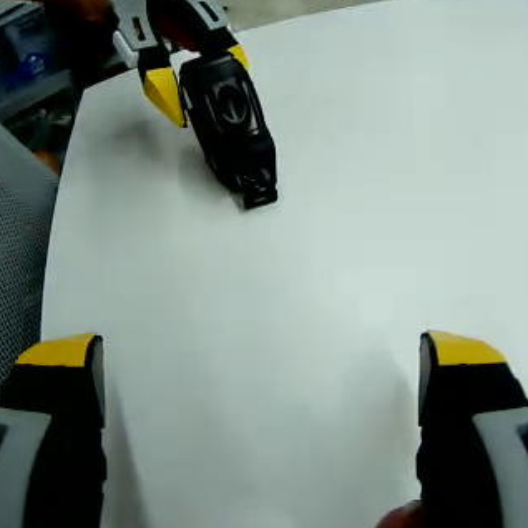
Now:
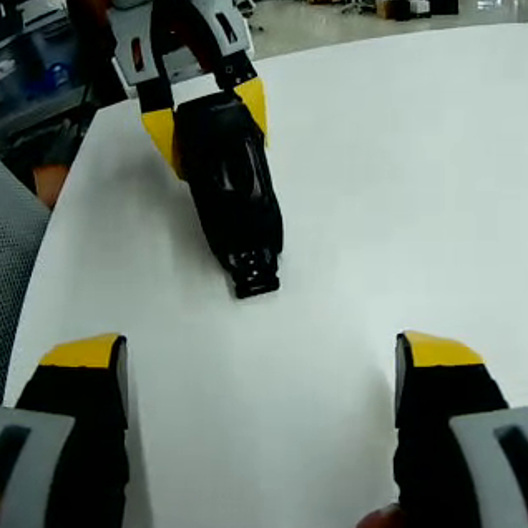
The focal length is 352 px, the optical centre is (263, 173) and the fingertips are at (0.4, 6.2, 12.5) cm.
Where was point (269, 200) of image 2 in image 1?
[264, 131]
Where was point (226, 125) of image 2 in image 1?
[226, 73]
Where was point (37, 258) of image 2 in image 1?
[54, 215]
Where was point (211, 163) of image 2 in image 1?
[218, 103]
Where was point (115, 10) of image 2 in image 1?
out of view
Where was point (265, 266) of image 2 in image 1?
[265, 182]
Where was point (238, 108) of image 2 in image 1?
[233, 61]
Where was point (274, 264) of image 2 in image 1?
[273, 180]
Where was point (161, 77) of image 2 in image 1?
[160, 45]
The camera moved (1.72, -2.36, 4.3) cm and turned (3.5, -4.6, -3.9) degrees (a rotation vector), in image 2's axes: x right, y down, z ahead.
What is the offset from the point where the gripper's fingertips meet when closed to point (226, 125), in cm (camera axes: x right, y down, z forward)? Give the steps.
Match in image 1: (226, 73)
Lens distortion: small
With the camera's turn undone = (226, 73) rotated by (-3.5, 4.6, 3.9) degrees = (261, 95)
Disparity in x = 261 - 226 = 35 px
Pixels from centre = 261 - 263 = -2 px
Depth = (focal length * move right - pixels from centre * move ahead) / disparity = (352 * 1.72 - (-2) * 4.3) / 35 = (605.44 - (-8.6)) / 35 = 614.04 / 35 = 17.5 cm
Right of the camera = (x - centre x) * depth / focal length = (226 - 263) * 17.5 / 352 = -1.8 cm
Down from the camera = (y - centre y) * depth / focal length = (125 - 173) * 17.5 / 352 = -2.4 cm
From the fingertips = (right, down, depth) - fingertips = (-1.8, -2.4, 17.5) - (0.4, 6.2, 12.5) = (-2.2, -8.6, 5.0) cm
Between the fingers? no
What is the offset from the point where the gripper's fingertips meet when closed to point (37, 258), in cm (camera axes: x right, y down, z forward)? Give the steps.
Match in image 1: (54, 215)
Lens distortion: too large to triangulate
Depth ≈ 23.1 cm
Right of the camera ≈ -17.8 cm
Down from the camera ≈ 6.7 cm
From the fingertips = (right, down, depth) - fingertips = (-17.8, 6.7, 23.1) - (0.4, 6.2, 12.5) = (-18.2, 0.5, 10.6) cm
Between the fingers? no
